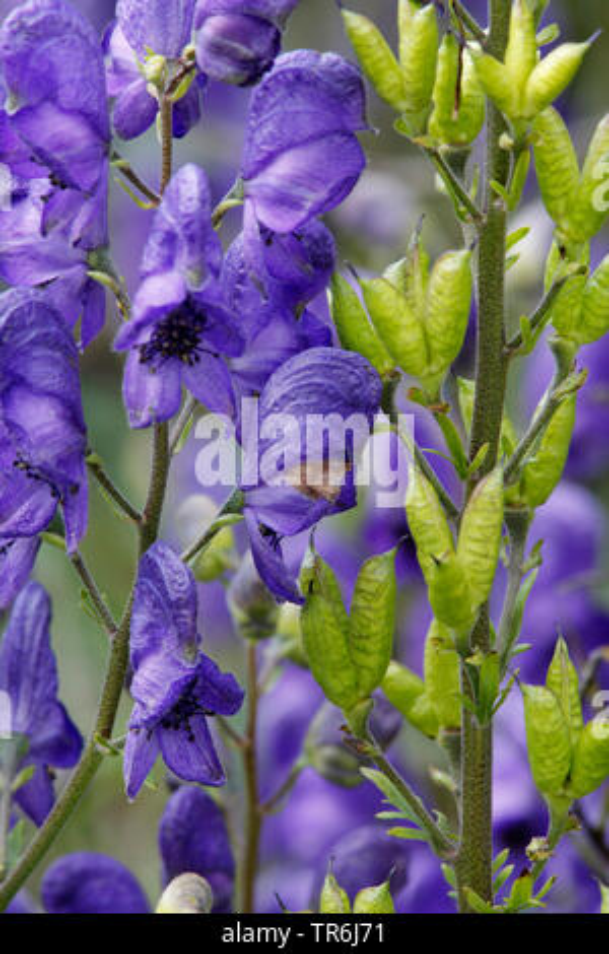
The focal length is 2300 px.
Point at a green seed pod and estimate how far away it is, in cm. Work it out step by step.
Location: (327, 634)
Endpoints: (311, 555), (344, 709)
Span in pixels = sqrt((344 - 311)**2 + (709 - 555)**2) = 157 px
True span ~ 2.0 cm
Distance = focal length * true span / span in pixels = 2300 * 2.0 / 157 = 29.3 cm
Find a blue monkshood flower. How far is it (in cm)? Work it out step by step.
Location: (179, 311)
Endpoints: (167, 419), (191, 165)
Span in pixels = sqrt((191 - 167)**2 + (419 - 165)**2) = 255 px
True span ~ 3.1 cm
Distance = focal length * true span / span in pixels = 2300 * 3.1 / 255 = 28.0 cm
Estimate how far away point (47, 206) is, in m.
0.289
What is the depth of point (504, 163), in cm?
28.6
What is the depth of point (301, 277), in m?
0.295
